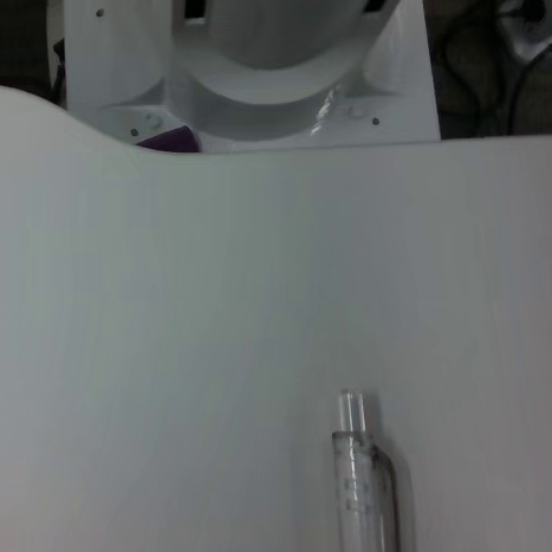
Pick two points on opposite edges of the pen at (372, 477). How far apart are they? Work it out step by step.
Real size ≈ 1.7 cm
Edges: (336, 481), (395, 476)
Size in the image = √((395 − 336)² + (481 − 476)²) = 59 px
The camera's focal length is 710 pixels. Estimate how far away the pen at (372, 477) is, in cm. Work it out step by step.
Depth = focal length × real size / size in the image = 710 × 1.7 / 59 = 20.5 cm
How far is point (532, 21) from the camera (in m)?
1.017
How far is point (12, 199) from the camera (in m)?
0.209
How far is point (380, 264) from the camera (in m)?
0.211
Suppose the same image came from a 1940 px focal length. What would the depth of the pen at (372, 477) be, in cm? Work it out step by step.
Depth = focal length × real size / size in the image = 1940 × 1.7 / 59 = 55.9 cm
